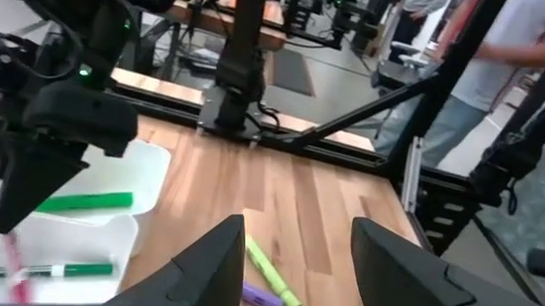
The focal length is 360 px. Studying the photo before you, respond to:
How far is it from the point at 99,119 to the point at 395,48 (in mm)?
2964

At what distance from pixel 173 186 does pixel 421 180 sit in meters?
0.540

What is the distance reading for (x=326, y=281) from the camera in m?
0.480

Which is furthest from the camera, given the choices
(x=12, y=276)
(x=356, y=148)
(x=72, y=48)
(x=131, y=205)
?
(x=356, y=148)

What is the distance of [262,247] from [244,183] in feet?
0.476

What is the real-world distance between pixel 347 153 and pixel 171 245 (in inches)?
18.64

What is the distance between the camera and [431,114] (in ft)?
2.317

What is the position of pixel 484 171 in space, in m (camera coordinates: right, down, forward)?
(0.487, 0.042, 0.820)

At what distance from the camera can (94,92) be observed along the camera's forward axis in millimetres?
246

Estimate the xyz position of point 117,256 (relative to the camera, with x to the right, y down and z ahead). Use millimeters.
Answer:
(-172, 115, 390)

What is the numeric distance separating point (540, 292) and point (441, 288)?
264.5 centimetres

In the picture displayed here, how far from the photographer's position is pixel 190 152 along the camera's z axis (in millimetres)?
643

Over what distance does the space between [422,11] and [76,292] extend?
11.521ft

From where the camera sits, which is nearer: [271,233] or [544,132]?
[271,233]

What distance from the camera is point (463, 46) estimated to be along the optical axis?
2.091 ft

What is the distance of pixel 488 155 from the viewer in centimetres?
82.1

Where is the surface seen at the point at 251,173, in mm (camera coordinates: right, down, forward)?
(-38, 37, 647)

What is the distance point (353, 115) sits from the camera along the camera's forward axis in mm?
710

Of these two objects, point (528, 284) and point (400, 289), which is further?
point (528, 284)

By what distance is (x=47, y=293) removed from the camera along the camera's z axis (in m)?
0.348

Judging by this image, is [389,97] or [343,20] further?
[343,20]

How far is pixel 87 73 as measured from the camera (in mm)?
294

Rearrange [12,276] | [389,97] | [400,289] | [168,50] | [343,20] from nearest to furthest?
[400,289]
[12,276]
[389,97]
[343,20]
[168,50]
